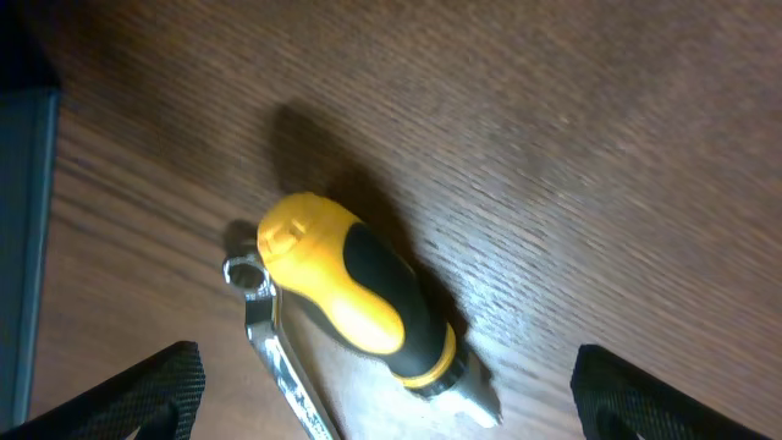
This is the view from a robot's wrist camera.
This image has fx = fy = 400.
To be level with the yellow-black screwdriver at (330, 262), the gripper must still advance 1 cm.
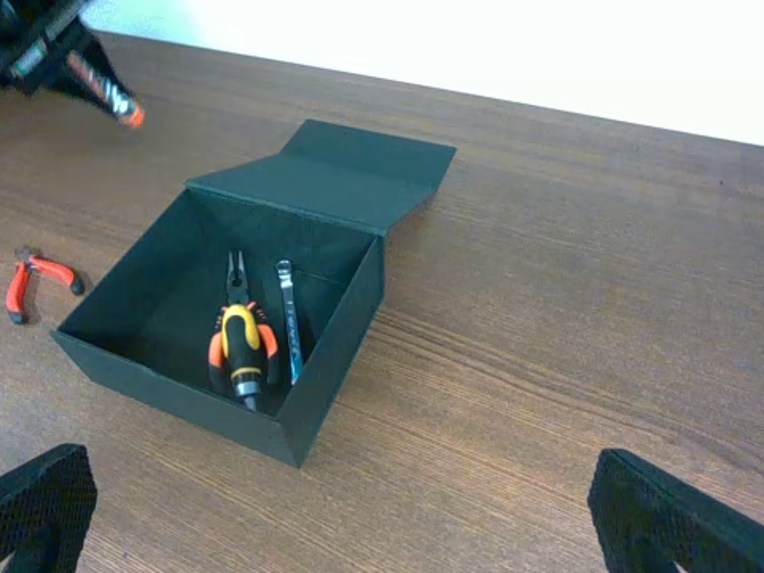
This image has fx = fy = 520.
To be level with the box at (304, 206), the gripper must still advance 37 cm.
